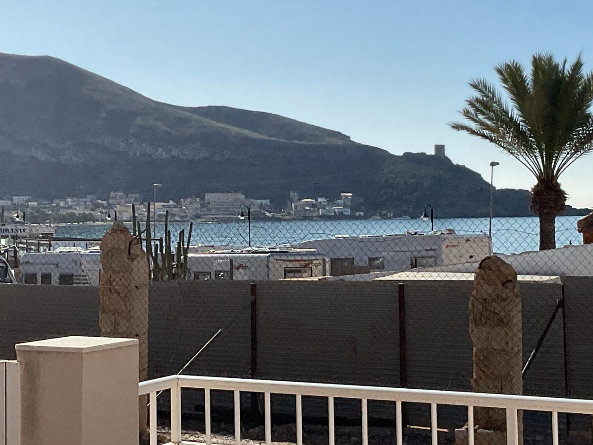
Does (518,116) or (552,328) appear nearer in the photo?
(552,328)

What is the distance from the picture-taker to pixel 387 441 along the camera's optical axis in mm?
10323

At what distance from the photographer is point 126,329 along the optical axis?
30.8ft

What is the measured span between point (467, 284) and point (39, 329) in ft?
20.4

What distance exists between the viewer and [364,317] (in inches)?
431

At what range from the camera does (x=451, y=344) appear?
10616 millimetres

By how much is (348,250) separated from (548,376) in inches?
799

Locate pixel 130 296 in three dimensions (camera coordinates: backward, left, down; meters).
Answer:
(-9.48, 1.80, 0.80)

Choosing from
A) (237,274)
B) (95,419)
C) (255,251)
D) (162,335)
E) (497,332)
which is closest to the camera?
(95,419)

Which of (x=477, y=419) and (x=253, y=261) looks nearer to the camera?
(x=477, y=419)

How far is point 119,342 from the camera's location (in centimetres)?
494

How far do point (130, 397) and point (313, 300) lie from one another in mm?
6361

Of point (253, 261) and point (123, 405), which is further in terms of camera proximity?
point (253, 261)

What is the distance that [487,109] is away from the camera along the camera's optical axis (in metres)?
24.0

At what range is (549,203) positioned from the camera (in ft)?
78.1

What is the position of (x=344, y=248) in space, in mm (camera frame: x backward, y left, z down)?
(-30808, -1671, 886)

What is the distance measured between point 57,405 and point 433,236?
26705 millimetres

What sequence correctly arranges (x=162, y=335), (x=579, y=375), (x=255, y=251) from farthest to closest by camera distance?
(x=255, y=251) → (x=162, y=335) → (x=579, y=375)

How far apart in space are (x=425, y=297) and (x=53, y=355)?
263 inches

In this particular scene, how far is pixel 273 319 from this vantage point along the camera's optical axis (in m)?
11.4

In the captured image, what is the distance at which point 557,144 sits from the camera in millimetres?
23358

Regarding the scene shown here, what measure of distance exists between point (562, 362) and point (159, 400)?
5074 millimetres

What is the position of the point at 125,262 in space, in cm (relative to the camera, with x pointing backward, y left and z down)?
(-959, 187, 44)
